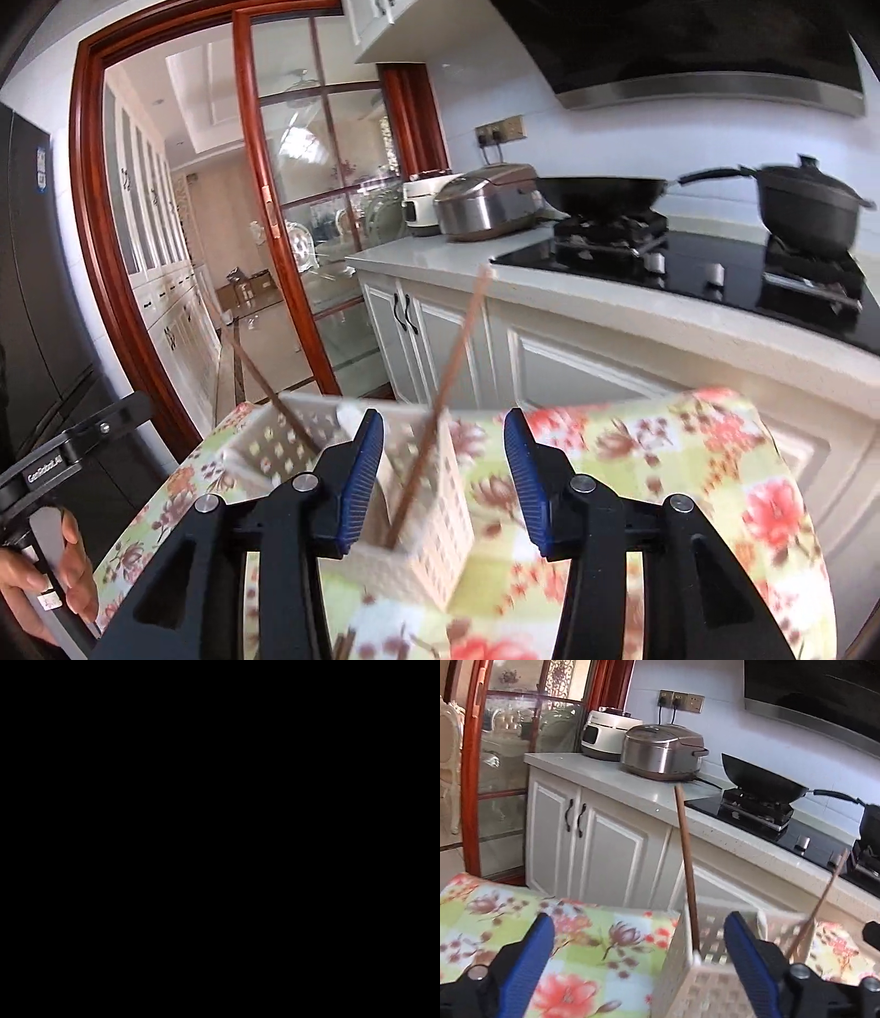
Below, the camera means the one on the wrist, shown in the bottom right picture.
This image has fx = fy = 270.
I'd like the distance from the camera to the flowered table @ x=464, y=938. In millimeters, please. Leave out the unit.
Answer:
278
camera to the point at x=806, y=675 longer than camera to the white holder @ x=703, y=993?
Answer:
Yes.
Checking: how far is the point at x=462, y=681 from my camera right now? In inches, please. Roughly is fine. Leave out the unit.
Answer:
120
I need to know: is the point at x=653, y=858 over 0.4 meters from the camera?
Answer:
Yes.
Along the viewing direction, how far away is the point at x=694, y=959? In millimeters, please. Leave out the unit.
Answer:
174
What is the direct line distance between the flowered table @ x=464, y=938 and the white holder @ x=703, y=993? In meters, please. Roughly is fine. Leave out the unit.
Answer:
0.31
